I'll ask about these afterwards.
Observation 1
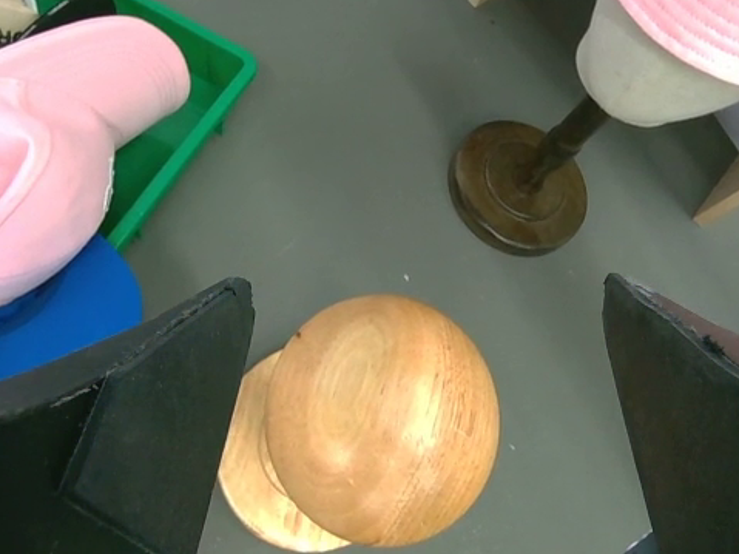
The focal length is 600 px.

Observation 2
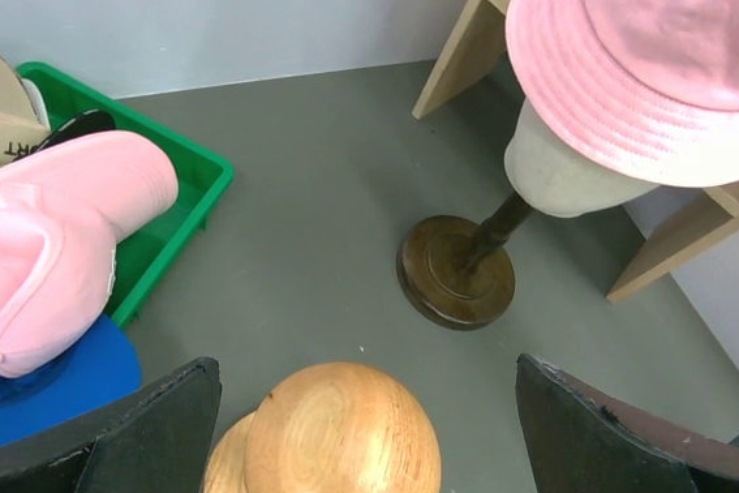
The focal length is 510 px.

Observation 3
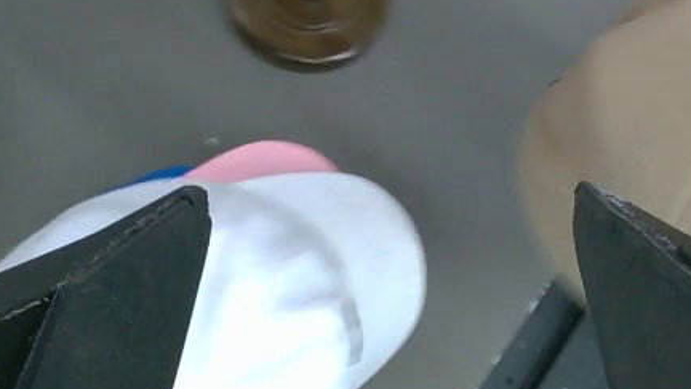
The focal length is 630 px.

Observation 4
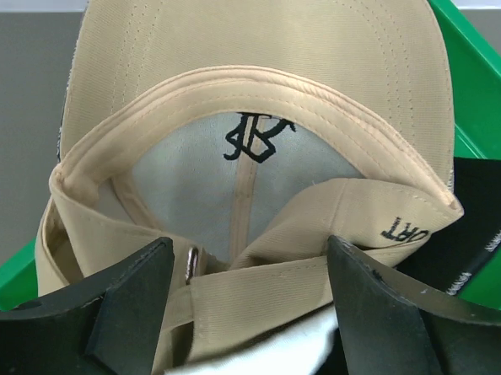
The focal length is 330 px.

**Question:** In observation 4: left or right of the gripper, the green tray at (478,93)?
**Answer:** Right

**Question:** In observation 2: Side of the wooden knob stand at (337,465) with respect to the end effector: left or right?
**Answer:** Left

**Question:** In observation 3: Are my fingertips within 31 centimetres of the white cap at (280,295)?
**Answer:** Yes

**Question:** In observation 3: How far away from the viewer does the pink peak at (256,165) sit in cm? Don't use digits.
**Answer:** Forty-one centimetres

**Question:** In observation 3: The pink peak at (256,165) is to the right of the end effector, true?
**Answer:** No

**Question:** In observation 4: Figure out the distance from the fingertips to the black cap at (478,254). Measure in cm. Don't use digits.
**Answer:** Ten centimetres

